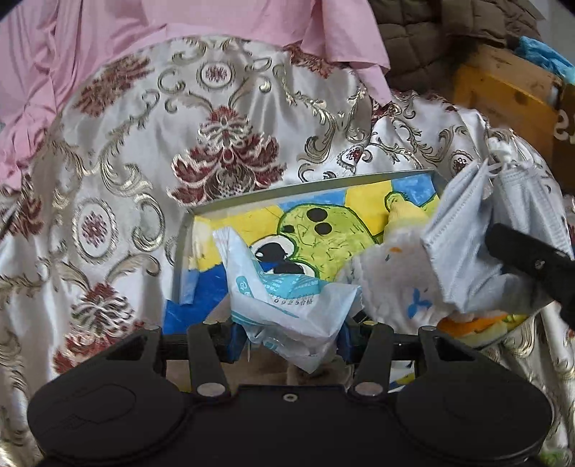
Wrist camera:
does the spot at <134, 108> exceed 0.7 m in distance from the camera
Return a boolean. false
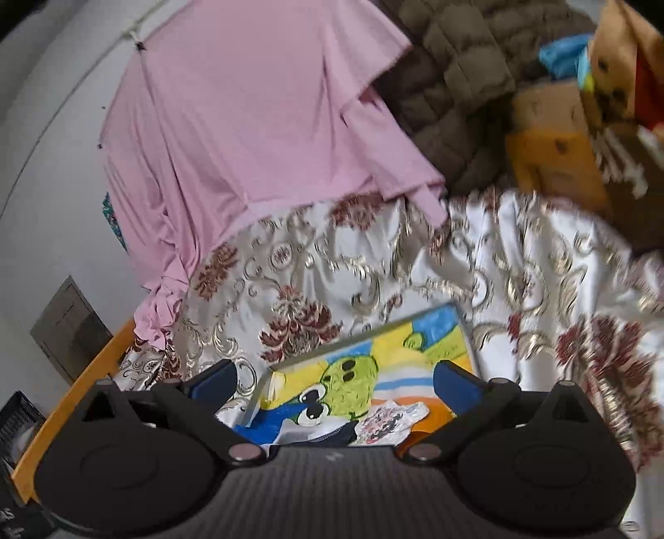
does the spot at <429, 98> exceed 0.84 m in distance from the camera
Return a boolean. false
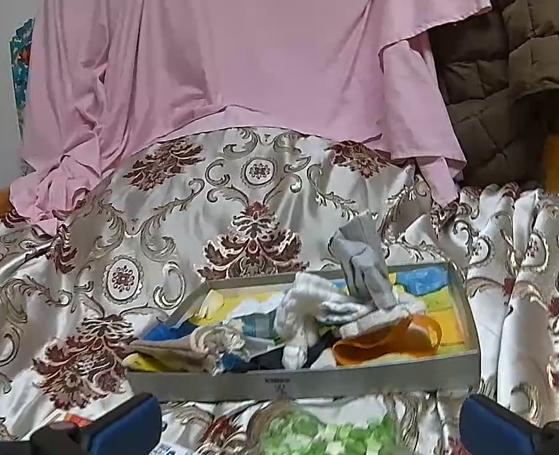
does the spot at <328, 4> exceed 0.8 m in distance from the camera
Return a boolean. true
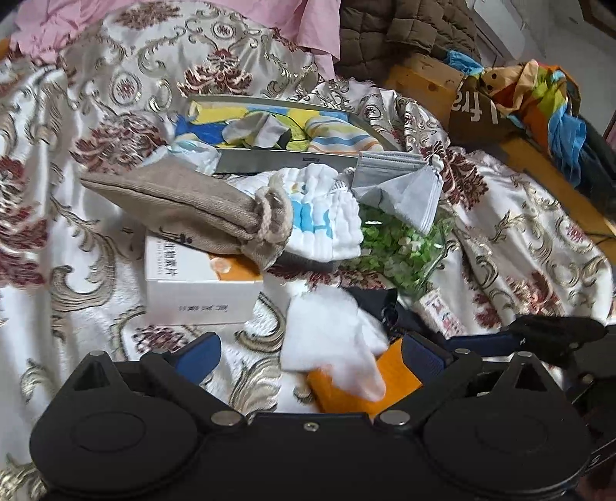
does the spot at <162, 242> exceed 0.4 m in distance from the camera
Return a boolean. false
